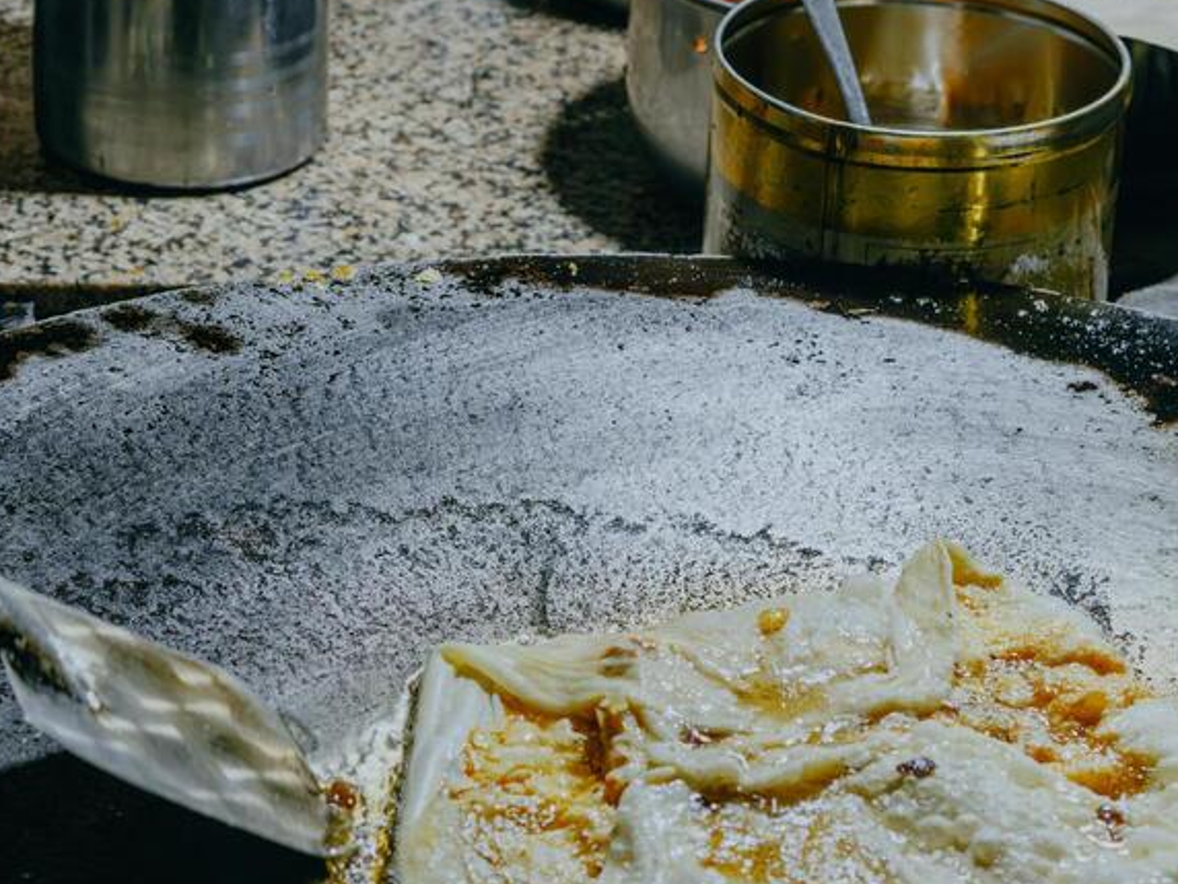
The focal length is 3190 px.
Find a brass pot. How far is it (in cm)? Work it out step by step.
Position in the image: (929, 137)
Edges: (713, 124), (1119, 147)
Size in pixels = √((1119 - 713)² + (147 - 124)²) = 407 px
True size ≈ 14.0 cm
Distance = focal length · true size / size in pixels = 3190 · 14.0 / 407 = 109.7 cm
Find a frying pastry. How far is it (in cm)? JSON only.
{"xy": [802, 812], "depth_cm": 89.4}
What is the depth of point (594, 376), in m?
1.044
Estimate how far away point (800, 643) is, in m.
0.924
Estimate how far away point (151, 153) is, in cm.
129.8
